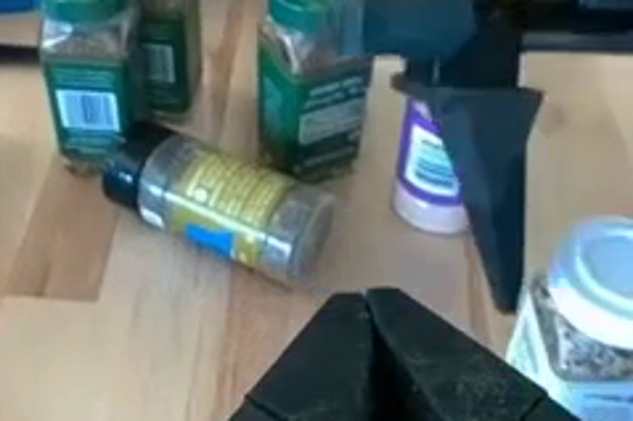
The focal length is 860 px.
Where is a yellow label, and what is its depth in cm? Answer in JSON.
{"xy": [223, 202], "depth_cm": 38.1}
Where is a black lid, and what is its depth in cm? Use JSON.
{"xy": [123, 170], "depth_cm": 40.0}
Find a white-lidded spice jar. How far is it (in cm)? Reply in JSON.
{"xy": [610, 305], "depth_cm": 25.7}
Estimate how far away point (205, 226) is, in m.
0.39
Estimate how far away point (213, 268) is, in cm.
40.4
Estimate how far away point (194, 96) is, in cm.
49.3
